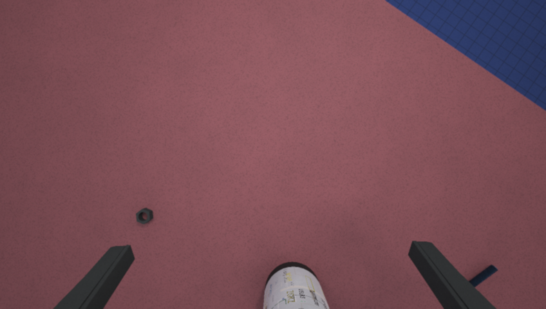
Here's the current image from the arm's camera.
From the surface at 176,75 to the nut seen at 140,217 it is 7.1 inches.
From the bolt seen at 483,275 to the surface at 413,273 it is 3.0 inches.
From the surface at 409,187 to the surface at 451,134 it is 3.3 inches.
From the surface at 69,167 to the surface at 286,51 it is 12.2 inches.
From the lens, the bolt seen at 483,275 is about 10.9 inches away.
Of the nut seen at 140,217 and the surface at 480,28, the shallower in depth is the nut seen at 140,217.
